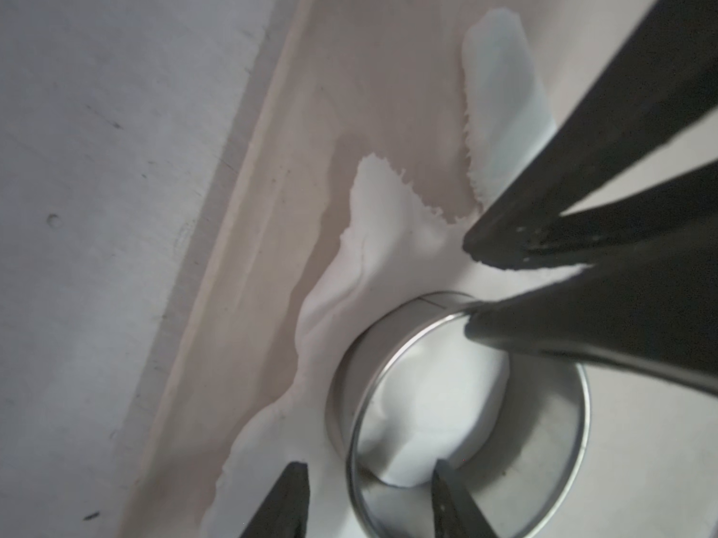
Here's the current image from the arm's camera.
Input: What distance is point x=495, y=63 from the camera at (mm)? No need to be exact. Tell me briefly.
Output: 110 mm or so.
Input: In three-dimensional space, how far apart are point x=343, y=286 and point x=273, y=383 (mm)? No need to be exact. Tell me briefly.
Output: I'd say 39 mm.
Input: Any idea how far point x=548, y=75 is from point x=69, y=314 (mm)? No need to be exact. Tell me briefly.
Output: approx 173 mm
Input: Point x=69, y=314 is how far from the camera (mm)? No need to be exact. Tell me briefly.
Output: I'd say 86 mm.
Input: Point x=343, y=286 — depth (mm)? No need to be exact. Tell me briefly.
Output: I'd estimate 109 mm.
Input: Camera-to-point x=273, y=383 range (mm)? No need to be exact. Tell me briefly.
Output: Depth: 107 mm.
